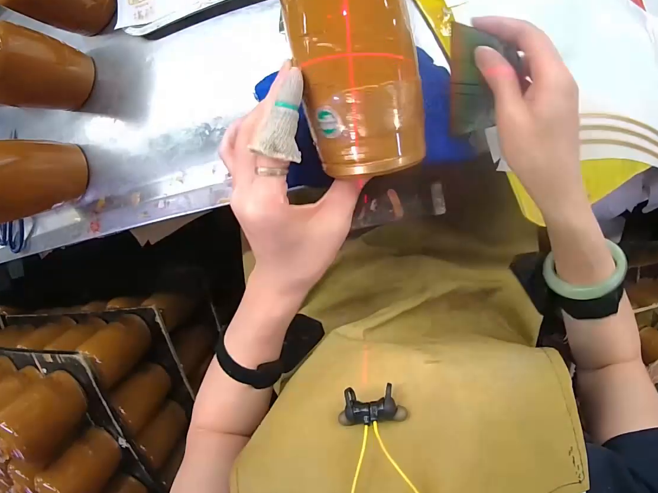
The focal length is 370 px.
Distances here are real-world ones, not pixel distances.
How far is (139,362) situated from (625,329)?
72.6 centimetres

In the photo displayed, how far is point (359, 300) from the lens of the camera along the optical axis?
0.395m

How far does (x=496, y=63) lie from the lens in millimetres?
214

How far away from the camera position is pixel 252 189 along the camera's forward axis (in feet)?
0.715

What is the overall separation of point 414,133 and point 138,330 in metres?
0.591

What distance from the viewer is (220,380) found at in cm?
32.7

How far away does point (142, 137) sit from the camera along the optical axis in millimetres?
352

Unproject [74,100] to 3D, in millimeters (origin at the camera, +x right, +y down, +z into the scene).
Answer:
(-307, -166, 330)

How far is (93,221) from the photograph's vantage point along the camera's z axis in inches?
14.74

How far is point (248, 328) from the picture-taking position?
0.961ft

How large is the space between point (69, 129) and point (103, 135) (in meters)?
0.066

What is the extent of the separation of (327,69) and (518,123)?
0.125m

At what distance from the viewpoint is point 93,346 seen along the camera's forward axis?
50.3 centimetres

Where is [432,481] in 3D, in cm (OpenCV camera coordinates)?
(5.2, 12.5, 15.7)

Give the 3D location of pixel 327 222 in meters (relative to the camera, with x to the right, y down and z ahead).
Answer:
(-0.001, -0.016, 0.246)

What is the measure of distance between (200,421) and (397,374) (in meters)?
0.233

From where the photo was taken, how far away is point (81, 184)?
0.354 metres
